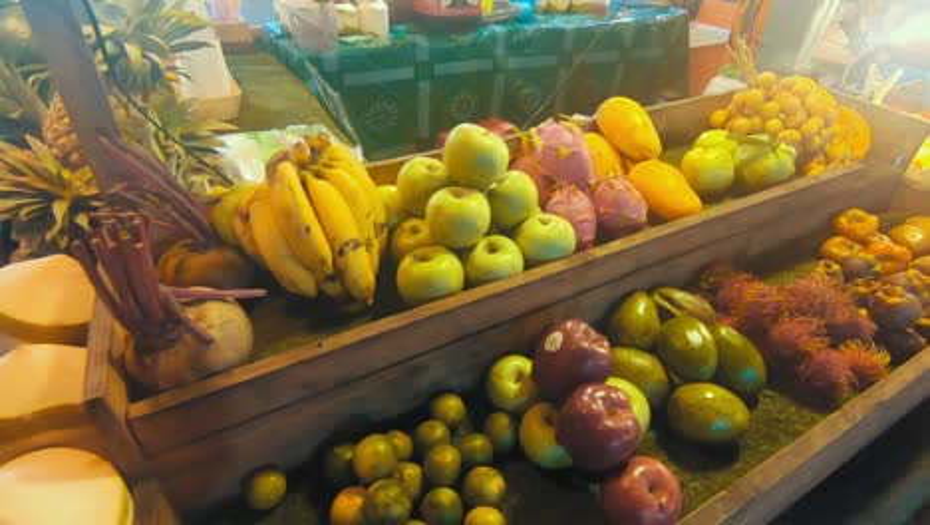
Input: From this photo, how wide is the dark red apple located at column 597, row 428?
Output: It measures about 8.1 centimeters.
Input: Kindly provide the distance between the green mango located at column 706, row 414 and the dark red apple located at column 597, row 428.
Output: Roughly 14.4 centimeters in a straight line.
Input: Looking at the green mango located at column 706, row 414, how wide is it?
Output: Around 6.1 centimeters, I'd say.
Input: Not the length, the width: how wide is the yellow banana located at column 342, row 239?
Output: About 3.0 centimeters, judging by the image.
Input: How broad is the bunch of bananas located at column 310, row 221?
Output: The bunch of bananas located at column 310, row 221: about 16.1 centimeters.
